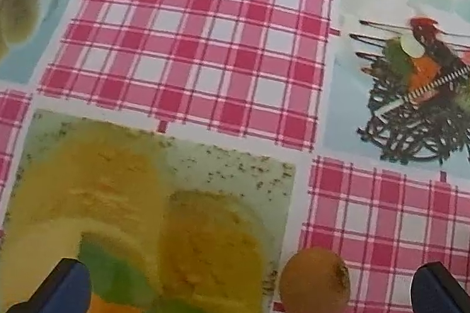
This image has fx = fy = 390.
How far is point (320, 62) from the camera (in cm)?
16.8
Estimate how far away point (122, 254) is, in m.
0.136
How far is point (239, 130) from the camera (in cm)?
15.5
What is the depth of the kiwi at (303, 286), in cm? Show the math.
True span ≈ 2.4 cm
Endpoints: (278, 286), (351, 286)
Span in pixels = 351 - 278 = 73 px
Distance = focal length × true span / span in pixels = 390 × 2.4 / 73 = 12.8 cm
